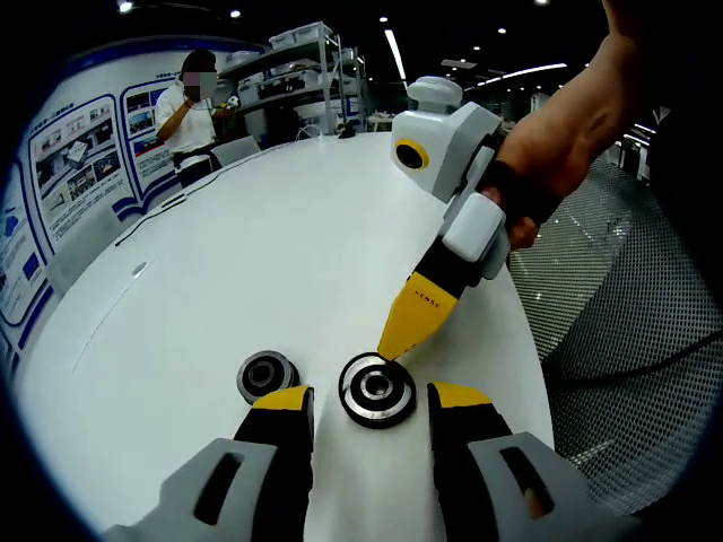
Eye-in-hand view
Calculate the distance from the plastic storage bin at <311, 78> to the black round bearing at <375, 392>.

2672 mm

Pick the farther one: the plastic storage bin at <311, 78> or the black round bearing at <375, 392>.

the plastic storage bin

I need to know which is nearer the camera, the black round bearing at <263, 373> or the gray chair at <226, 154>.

the black round bearing

